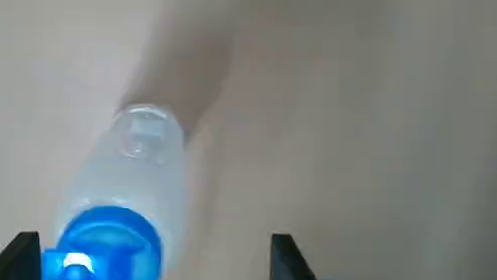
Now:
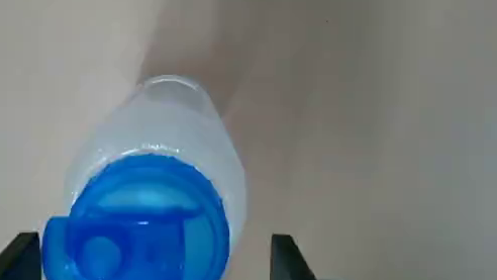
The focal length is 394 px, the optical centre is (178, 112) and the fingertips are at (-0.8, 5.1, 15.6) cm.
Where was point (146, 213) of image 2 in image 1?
[108, 249]
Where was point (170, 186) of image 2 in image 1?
[125, 232]
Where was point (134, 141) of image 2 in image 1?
[103, 192]
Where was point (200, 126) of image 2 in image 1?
[154, 178]
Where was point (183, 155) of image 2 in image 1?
[138, 205]
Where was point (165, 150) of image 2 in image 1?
[124, 203]
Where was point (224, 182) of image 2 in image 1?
[165, 225]
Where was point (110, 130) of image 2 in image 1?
[88, 179]
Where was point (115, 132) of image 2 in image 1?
[91, 182]
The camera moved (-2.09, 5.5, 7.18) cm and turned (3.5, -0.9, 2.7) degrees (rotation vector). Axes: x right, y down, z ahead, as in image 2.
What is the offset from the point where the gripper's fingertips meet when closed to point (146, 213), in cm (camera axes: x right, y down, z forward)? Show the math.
Match in image 1: (108, 249)
Lens distortion: small
Without the rotation = (108, 249) rotated by (-3.5, 0.9, -2.7) degrees = (120, 279)
Parallax in y = 279 - 213 = 66 px
Pixels from centre = 279 - 112 = 167 px
Depth = (focal length × move down - pixels from centre × move ahead) / parallax = (394 × 5.5 - 167 × 7.18) / 66 = (2167 - 1199.06) / 66 = 967.94 / 66 = 14.7 cm
Right of the camera = (x - centre x) × depth / focal length = (146 - 178) × 14.7 / 394 = -1.2 cm
Down from the camera = (y - centre y) × depth / focal length = (213 - 112) × 14.7 / 394 = 3.8 cm
From the fingertips = (right, down, depth) - fingertips = (-1.2, 3.8, 14.7) - (-0.8, 5.1, 15.6) = (-0.4, -1.3, -0.9) cm
If I closed now, would that point be between the fingertips? maybe
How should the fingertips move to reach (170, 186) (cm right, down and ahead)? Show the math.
Match in image 1: (125, 232)
Lens distortion: small
Without the rotation = (125, 232) rotated by (-3.5, 0.9, -2.7) degrees = (137, 261)
Parallax in y = 261 - 186 = 75 px
Pixels from centre = 261 - 112 = 149 px
Depth = (focal length × move down - pixels from centre × move ahead) / parallax = (394 × 5.5 - 149 × 7.18) / 75 = (2167 - 1069.82) / 75 = 1097.18 / 75 = 14.6 cm
Right of the camera = (x - centre x) × depth / focal length = (170 - 178) × 14.6 / 394 = -0.3 cm
Down from the camera = (y - centre y) × depth / focal length = (186 - 112) × 14.6 / 394 = 2.7 cm
From the fingertips = (right, down, depth) - fingertips = (-0.3, 2.7, 14.6) - (-0.8, 5.1, 15.6) = (0.5, -2.4, -1.0) cm
If I closed now, would that point be between the fingertips? no
